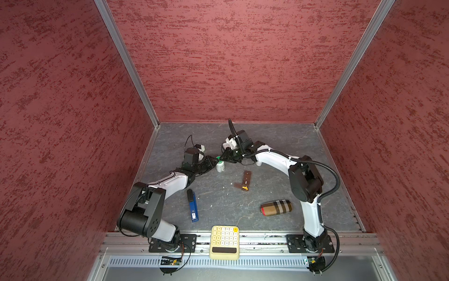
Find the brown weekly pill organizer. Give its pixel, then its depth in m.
(244, 186), 0.926 m
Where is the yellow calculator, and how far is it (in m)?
(224, 241), 0.743 m
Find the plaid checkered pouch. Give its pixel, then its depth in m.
(273, 208), 0.828 m
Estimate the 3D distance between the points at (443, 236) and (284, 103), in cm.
86.2
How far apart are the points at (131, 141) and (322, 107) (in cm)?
124.0
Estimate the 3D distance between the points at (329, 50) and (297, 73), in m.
0.180
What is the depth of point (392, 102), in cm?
69.9
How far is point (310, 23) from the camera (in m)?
0.768
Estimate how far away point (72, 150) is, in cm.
60.6
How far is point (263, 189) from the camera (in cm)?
92.6
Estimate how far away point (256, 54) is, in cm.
87.7
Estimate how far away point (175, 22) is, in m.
0.771
